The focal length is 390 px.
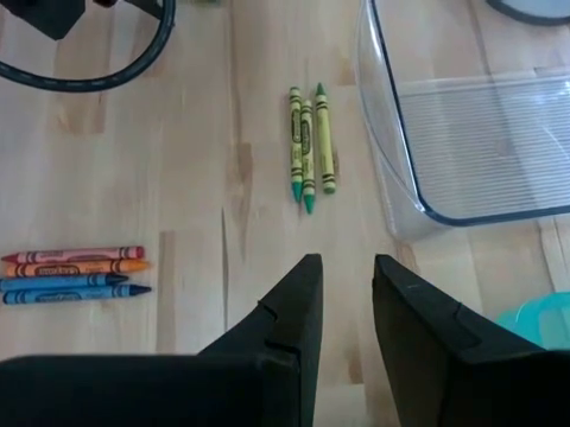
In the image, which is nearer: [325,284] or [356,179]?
[325,284]

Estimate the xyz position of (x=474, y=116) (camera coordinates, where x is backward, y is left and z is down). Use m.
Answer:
(-0.297, -0.153, -0.078)

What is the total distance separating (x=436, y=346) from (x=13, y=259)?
11.45 inches

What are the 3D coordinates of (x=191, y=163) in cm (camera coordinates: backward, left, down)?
(-29.3, 6.8, -3.7)

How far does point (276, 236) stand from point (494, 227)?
0.523 ft

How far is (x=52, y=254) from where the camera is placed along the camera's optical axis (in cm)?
27.0

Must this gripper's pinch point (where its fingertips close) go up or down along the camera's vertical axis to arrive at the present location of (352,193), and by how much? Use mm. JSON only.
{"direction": "up", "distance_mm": 32}

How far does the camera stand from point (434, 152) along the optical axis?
11.38 inches

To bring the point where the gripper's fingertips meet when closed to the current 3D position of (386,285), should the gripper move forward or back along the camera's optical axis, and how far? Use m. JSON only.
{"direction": "back", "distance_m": 0.019}

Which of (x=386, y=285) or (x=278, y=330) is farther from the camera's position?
(x=386, y=285)

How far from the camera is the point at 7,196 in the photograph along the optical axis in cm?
28.9

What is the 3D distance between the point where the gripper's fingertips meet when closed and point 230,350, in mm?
57

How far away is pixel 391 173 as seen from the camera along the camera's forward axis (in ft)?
0.932

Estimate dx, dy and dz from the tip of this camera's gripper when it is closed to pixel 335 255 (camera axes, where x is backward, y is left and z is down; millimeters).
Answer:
(-161, -16, 12)

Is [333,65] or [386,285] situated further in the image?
[333,65]

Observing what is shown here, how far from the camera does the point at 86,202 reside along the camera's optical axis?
28.6 centimetres

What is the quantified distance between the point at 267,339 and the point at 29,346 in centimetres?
26.1

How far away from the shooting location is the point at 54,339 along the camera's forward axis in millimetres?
259

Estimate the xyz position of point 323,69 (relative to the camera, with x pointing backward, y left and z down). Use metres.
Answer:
(-0.314, -0.032, -0.118)

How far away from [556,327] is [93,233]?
325mm

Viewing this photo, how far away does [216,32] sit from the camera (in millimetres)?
327

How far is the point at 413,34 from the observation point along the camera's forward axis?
1.056ft

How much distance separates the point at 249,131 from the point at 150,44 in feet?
0.362

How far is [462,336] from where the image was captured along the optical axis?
2.43 inches

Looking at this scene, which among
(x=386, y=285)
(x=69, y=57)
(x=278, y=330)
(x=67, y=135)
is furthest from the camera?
(x=69, y=57)

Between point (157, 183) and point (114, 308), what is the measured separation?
0.297 feet

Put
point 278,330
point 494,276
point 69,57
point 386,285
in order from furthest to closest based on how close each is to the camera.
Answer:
point 69,57
point 494,276
point 386,285
point 278,330
